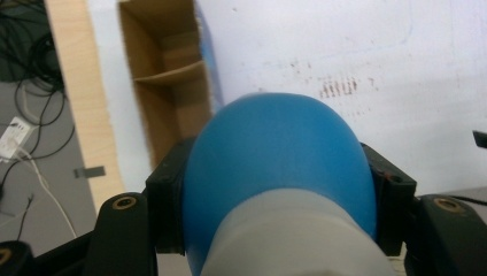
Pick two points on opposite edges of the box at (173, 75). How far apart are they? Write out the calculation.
Physical span ≈ 9.6 cm
Endpoints: (133, 84), (204, 70)
Apparent span = √((204 − 133)² + (84 − 70)²) = 72 px
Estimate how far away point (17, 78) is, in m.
1.171
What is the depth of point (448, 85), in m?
0.468
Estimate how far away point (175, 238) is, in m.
0.076
